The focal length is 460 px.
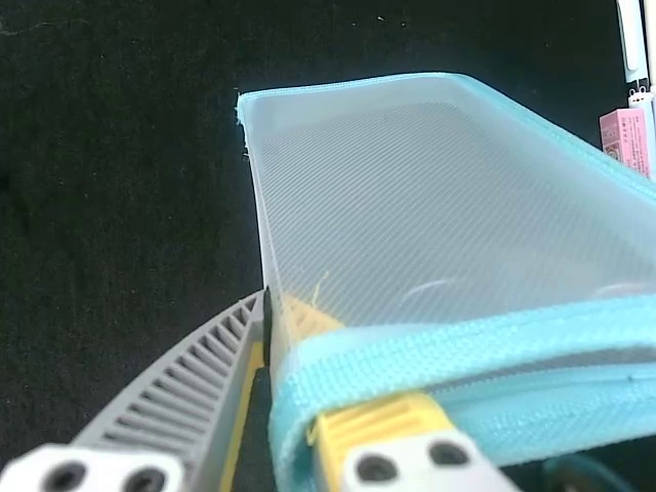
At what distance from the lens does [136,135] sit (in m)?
0.265

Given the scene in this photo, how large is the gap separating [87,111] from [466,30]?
22.2cm

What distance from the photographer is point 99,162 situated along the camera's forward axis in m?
0.265

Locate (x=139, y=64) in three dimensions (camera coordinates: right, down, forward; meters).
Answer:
(-0.100, -0.099, 0.266)

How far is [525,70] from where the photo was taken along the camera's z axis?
0.885ft

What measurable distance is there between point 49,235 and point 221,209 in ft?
0.321

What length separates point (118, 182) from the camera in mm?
265

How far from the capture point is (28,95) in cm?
26.5

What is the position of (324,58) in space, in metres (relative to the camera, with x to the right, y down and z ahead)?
(0.004, -0.103, 0.267)

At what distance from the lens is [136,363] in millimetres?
264

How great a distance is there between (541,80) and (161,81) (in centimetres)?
21.8

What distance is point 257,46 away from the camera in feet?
0.875

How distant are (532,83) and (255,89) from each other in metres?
0.159

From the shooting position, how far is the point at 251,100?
0.264m

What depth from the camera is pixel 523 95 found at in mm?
269

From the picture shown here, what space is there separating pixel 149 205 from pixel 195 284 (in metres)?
0.052

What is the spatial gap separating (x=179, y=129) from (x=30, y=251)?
109 millimetres

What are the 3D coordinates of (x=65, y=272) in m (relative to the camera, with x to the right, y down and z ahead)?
(-0.142, 0.019, 0.265)
